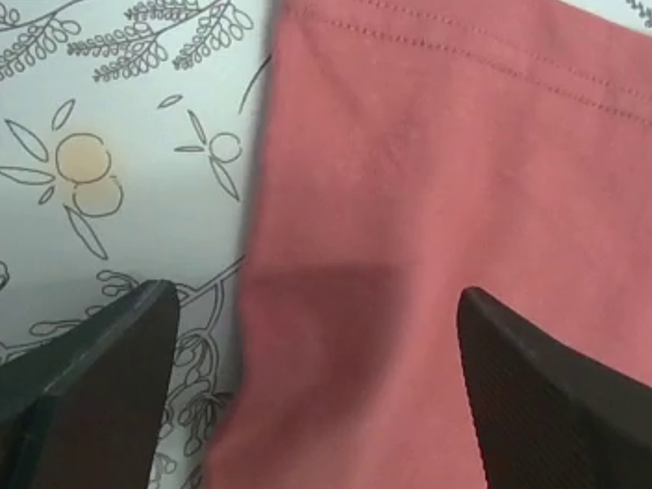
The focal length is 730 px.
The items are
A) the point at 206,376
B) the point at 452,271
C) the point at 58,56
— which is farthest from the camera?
the point at 452,271

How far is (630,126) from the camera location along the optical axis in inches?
7.79

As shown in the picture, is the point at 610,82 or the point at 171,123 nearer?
the point at 171,123

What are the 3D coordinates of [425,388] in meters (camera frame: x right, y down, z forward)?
(0.025, 0.036, 0.183)

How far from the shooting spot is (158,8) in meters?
0.14

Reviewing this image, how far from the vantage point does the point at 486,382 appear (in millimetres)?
124

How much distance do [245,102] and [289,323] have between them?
5.0cm

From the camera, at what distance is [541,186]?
7.43 inches

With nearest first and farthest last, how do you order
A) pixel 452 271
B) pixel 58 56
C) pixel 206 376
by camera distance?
pixel 58 56, pixel 206 376, pixel 452 271

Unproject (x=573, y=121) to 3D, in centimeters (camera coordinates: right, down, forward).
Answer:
(6.5, -3.2, 19.0)

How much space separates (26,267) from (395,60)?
91 millimetres

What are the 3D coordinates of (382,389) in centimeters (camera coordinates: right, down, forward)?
(1.4, 3.5, 17.8)

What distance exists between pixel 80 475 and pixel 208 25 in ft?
0.30

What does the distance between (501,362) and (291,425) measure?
0.226 ft

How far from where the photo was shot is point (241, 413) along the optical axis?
0.537 feet

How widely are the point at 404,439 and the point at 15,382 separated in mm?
112

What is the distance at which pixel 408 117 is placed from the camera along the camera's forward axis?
169 mm

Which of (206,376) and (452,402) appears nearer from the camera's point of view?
(206,376)

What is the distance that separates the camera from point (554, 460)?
0.295 ft

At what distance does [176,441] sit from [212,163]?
0.199 feet

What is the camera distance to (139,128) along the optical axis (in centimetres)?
14.6

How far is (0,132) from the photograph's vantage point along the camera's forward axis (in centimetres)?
13.6
